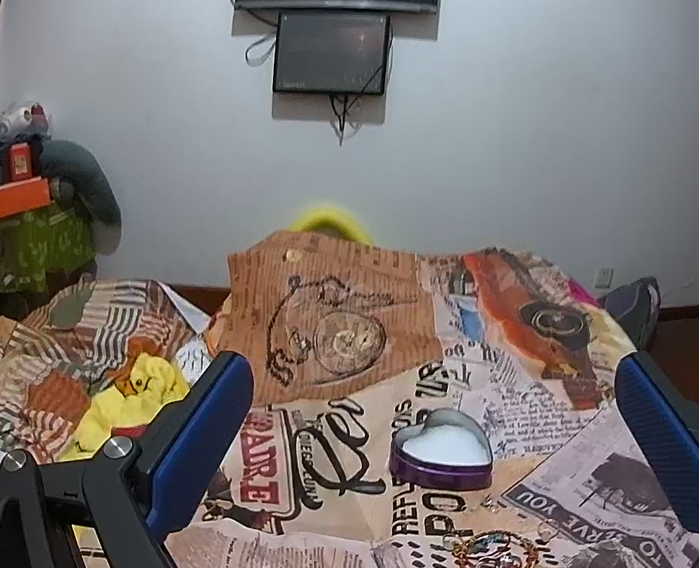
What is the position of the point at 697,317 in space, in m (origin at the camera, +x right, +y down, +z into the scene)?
(1.849, 0.247, 1.778)

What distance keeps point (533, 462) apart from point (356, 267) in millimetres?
593

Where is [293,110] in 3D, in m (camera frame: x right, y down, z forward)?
(-0.220, -0.618, 1.481)

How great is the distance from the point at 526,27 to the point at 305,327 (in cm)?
137.5

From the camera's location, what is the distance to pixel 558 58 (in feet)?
4.428

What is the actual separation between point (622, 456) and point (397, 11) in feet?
4.820

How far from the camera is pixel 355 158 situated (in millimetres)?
1544

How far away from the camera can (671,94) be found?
1358mm

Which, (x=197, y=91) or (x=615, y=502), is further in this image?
(x=197, y=91)

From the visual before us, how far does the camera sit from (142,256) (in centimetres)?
171.4

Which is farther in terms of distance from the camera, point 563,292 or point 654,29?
point 654,29

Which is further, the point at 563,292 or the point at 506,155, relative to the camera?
the point at 506,155

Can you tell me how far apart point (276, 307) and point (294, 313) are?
1.48 inches

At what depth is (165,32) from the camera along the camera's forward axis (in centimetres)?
136.2

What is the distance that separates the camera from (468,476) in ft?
1.229

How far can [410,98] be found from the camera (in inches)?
57.01

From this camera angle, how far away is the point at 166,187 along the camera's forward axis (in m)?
1.599
